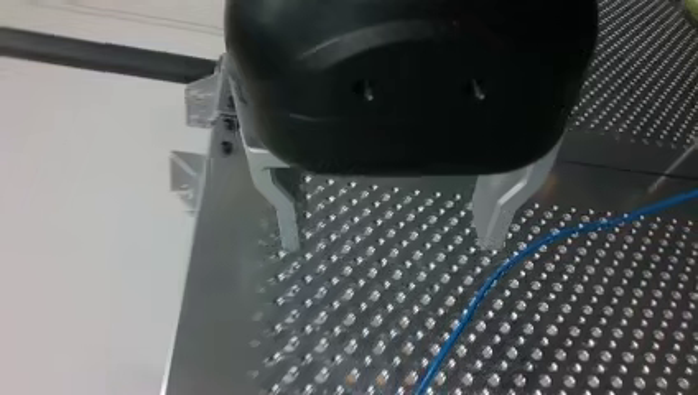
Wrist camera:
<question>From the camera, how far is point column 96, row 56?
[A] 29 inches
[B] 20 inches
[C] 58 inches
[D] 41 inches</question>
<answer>[B]</answer>
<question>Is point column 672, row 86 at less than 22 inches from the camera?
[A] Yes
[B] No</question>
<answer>[B]</answer>
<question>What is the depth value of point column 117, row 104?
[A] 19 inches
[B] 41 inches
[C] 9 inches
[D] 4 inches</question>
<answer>[A]</answer>
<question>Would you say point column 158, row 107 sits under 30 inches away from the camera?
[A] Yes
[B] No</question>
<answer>[A]</answer>
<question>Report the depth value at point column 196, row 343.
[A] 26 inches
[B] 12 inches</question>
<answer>[B]</answer>
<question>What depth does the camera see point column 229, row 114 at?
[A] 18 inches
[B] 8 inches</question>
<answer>[A]</answer>
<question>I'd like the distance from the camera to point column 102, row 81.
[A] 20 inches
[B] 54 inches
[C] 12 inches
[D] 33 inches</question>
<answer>[A]</answer>
